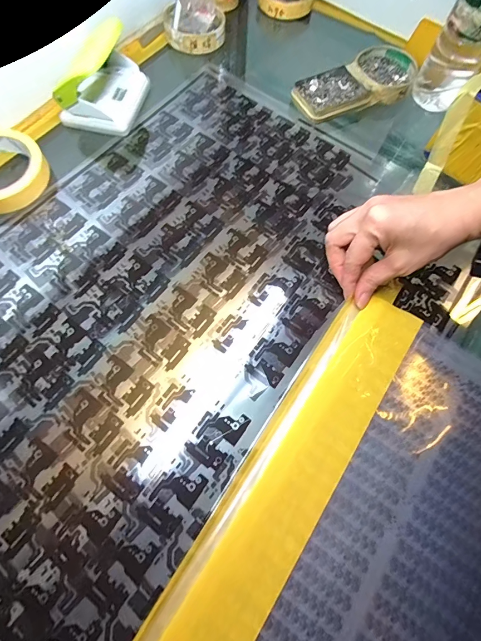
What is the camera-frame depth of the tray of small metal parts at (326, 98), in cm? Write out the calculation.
Edge pixels: (295, 106), (362, 85)
Real size parallel to the image plane: about 9.0 cm
Size in pixels = sqrt((362 - 295)^2 + (106 - 85)^2) = 70 px
Focal length: about 330 px
Depth = focal length * real size / size in pixels = 330 * 9.0 / 70 = 42.4 cm
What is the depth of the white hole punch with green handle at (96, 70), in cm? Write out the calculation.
Edge pixels: (121, 22), (60, 120)
Real size parallel to the image plane: about 13.2 cm
Size in pixels = sqrt((121 - 60)^2 + (120 - 22)^2) = 115 px
Depth = focal length * real size / size in pixels = 330 * 13.2 / 115 = 37.9 cm
